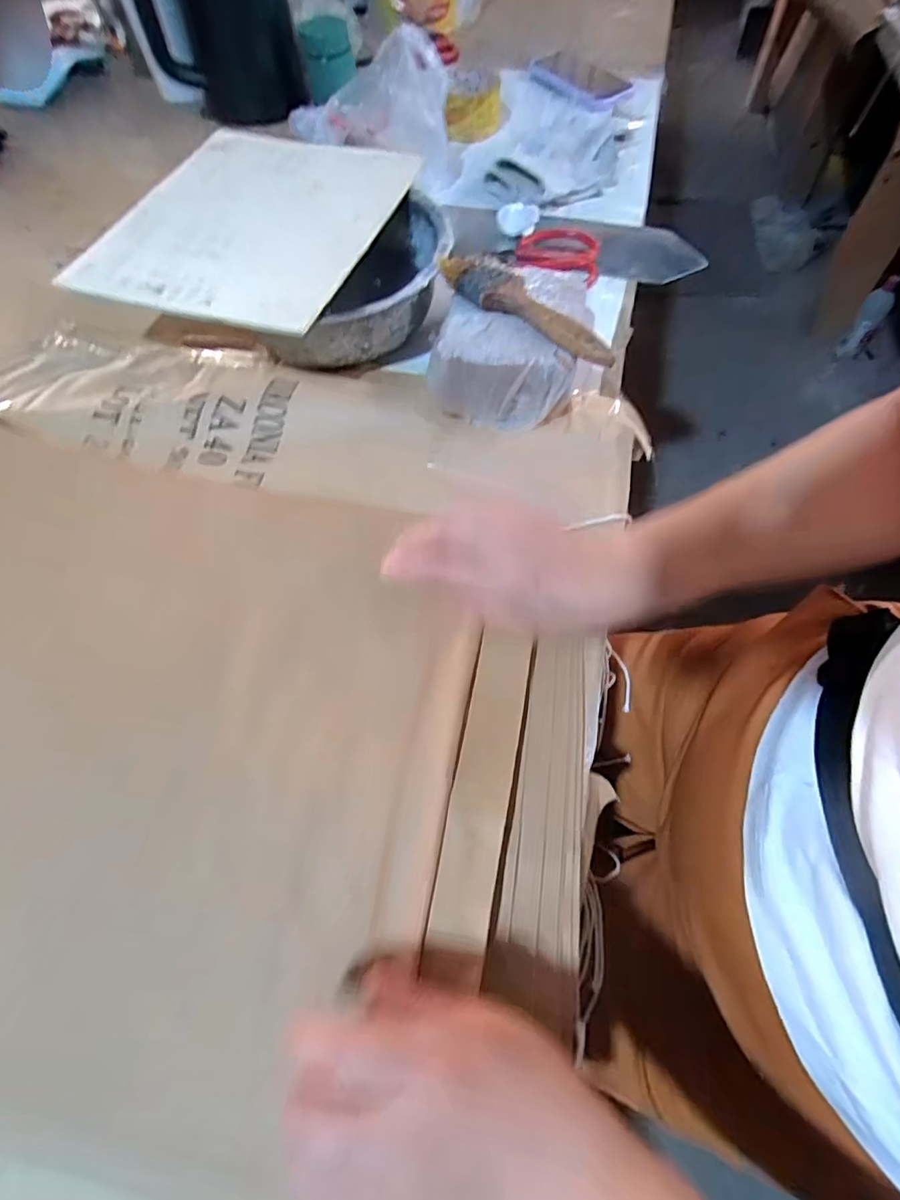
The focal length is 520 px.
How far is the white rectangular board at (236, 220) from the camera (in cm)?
48.8
